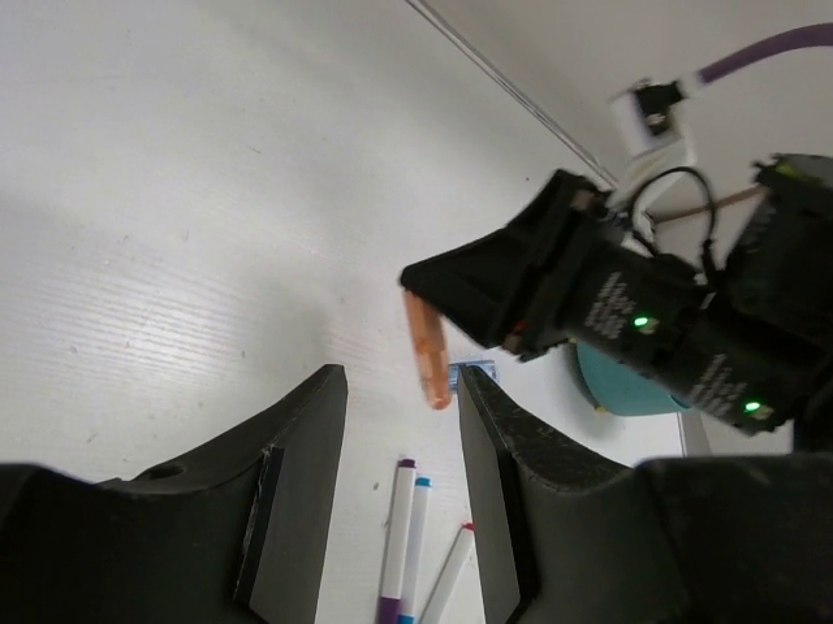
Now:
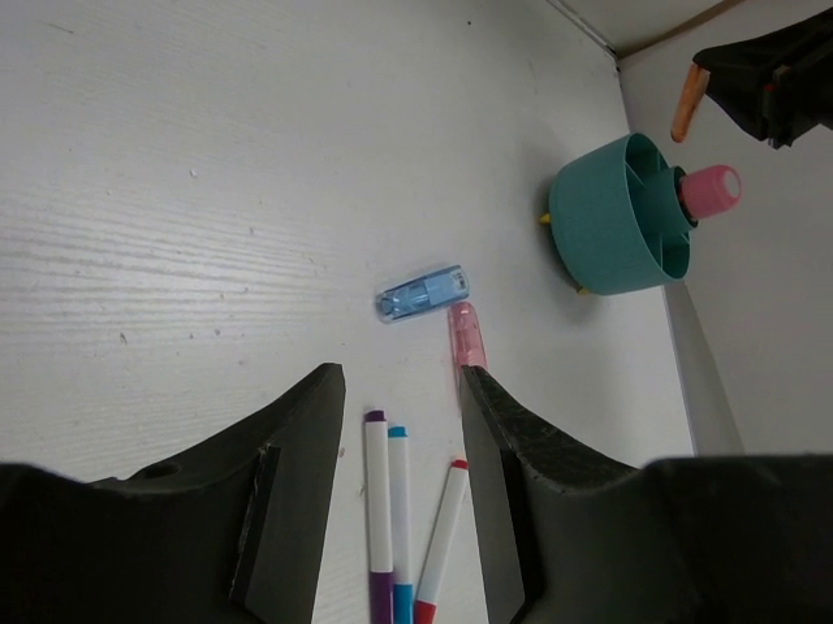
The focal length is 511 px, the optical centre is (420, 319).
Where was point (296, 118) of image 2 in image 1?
[387, 228]
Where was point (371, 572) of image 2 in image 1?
[381, 597]
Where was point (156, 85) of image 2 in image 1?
[301, 191]
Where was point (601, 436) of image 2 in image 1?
hidden
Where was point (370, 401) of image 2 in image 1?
[405, 451]
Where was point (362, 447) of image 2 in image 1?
[392, 487]
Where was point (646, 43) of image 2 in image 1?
[680, 214]
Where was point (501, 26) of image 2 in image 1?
hidden
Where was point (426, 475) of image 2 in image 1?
[440, 528]
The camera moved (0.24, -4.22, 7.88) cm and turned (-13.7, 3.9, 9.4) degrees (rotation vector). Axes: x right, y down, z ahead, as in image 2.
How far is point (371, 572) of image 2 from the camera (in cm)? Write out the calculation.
In image 1: (381, 597)
Lens distortion: small
Without the rotation = (381, 597) rotated by (13.7, -3.9, -9.4) degrees = (384, 461)
Shift in y = 461 - 572 = -111 px
Pixels from centre = 461 - 319 = 142 px
Depth = (focal length * move down - pixels from centre * move ahead) / shift = (511 * (-4.22) - 142 * 7.88) / (-111) = (-2156.42 - 1118.96) / (-111) = -3275.38 / (-111) = 29.5 cm
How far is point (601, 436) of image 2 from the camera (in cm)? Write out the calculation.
In image 1: hidden, so can't triangulate
Depth by eye: about 51.3 cm
